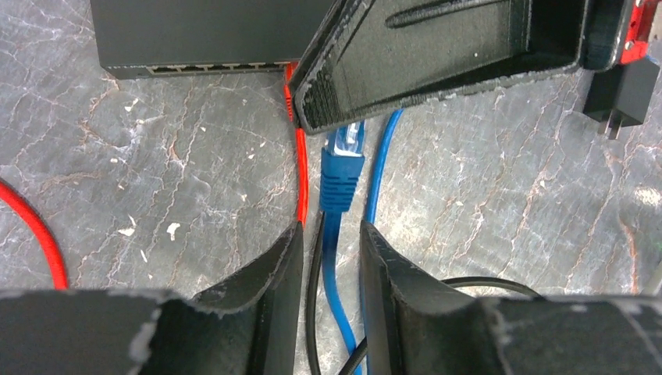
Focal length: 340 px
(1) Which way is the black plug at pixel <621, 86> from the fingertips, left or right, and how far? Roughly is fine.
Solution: Right: 22 centimetres.
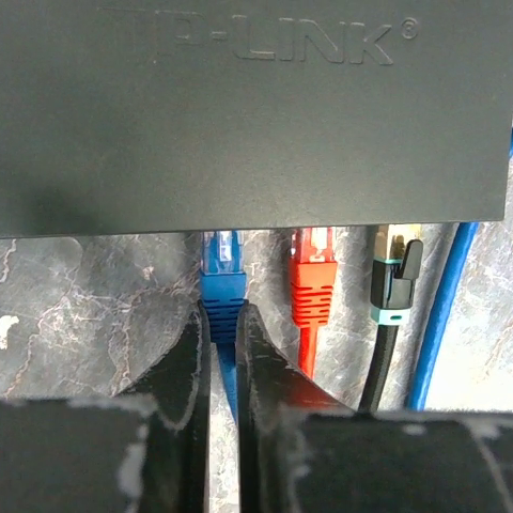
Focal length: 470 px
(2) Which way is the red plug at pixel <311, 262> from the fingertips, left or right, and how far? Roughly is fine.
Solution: Right: 3 centimetres.
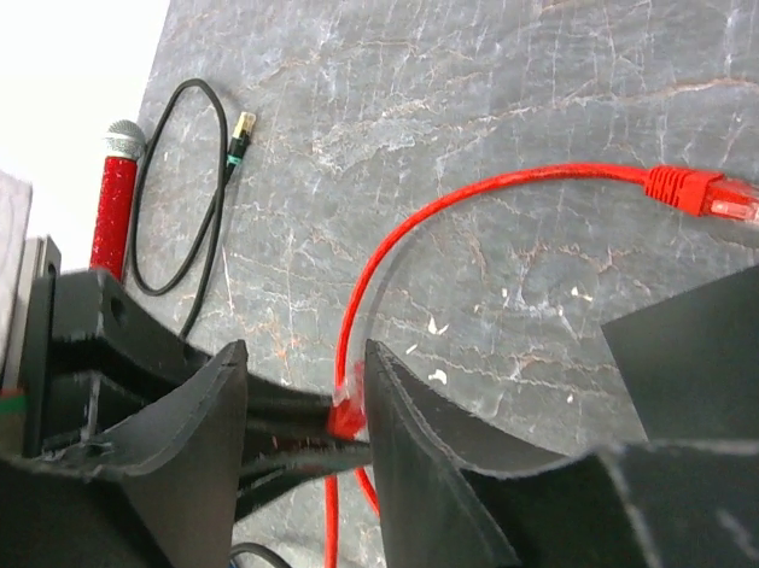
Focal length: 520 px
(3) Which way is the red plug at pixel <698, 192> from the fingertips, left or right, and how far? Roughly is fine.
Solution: Right: 13 centimetres.
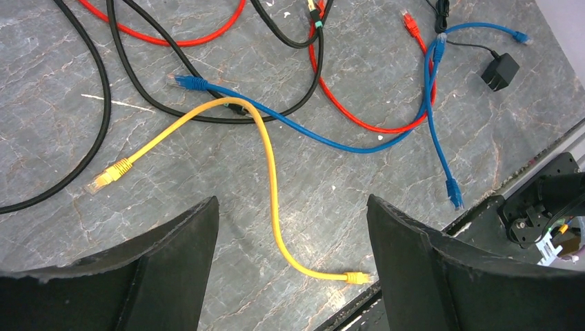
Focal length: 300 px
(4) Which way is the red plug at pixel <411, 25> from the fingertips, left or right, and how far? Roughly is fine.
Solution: Right: 17 centimetres.
